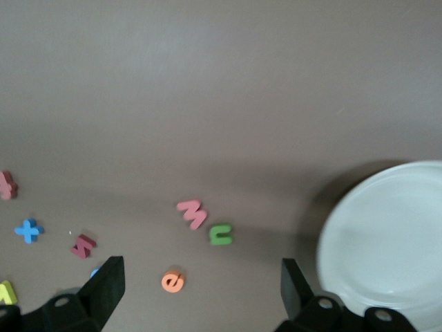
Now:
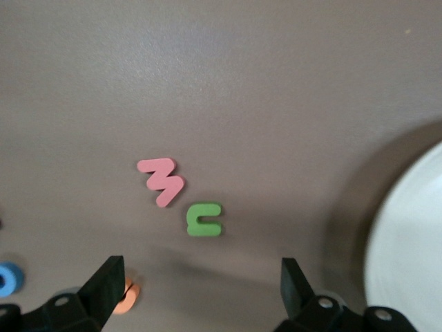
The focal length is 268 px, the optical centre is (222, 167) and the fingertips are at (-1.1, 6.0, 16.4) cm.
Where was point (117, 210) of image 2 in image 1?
[166, 233]
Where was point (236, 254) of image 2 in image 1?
[242, 253]
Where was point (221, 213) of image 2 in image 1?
[231, 230]
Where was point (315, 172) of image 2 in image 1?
[289, 199]
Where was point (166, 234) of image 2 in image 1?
[197, 245]
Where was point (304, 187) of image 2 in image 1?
[283, 209]
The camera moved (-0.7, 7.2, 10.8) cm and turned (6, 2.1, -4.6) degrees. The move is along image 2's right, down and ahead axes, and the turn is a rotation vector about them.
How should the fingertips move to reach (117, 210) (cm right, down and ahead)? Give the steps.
In image 1: (166, 233)
Lens distortion: small
Corrected for the turn = (166, 233) rotated by (-6, -2.1, 4.6) degrees = (147, 259)
Shift in y = 259 - 210 = 49 px
Pixels from centre = 259 - 167 = 92 px
Depth = (focal length * move down - pixels from centre * move ahead) / shift = (268 * 7.2 - 92 * 10.8) / 49 = (1929.6 - 993.6) / 49 = 936 / 49 = 19.1 cm
Right of the camera = (x - centre x) * depth / focal length = (117 - 222) * 19.1 / 268 = -7.5 cm
Down from the camera = (y - centre y) * depth / focal length = (210 - 167) * 19.1 / 268 = 3.1 cm
Offset = (right, down, depth) - fingertips = (-7.5, 3.1, 19.1) - (-1.1, 6.0, 16.4) = (-6.4, -2.9, 2.7) cm
If I closed now, would that point be between the fingertips? no
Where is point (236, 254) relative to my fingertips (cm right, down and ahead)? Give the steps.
In image 1: (242, 253)
Lens distortion: small
Corrected for the turn = (242, 253) rotated by (-6, -2.1, 4.6) degrees = (224, 286)
Shift in y = 286 - 254 = 32 px
Pixels from centre = 286 - 167 = 119 px
Depth = (focal length * move down - pixels from centre * move ahead) / shift = (268 * 7.2 - 119 * 10.8) / 32 = (1929.6 - 1285.2) / 32 = 644.4 / 32 = 20.1 cm
Right of the camera = (x - centre x) * depth / focal length = (236 - 222) * 20.1 / 268 = 1.1 cm
Down from the camera = (y - centre y) * depth / focal length = (254 - 167) * 20.1 / 268 = 6.5 cm
Offset = (right, down, depth) - fingertips = (1.1, 6.5, 20.1) - (-1.1, 6.0, 16.4) = (2.2, 0.5, 3.7) cm
If I closed now, would that point be between the fingertips? no
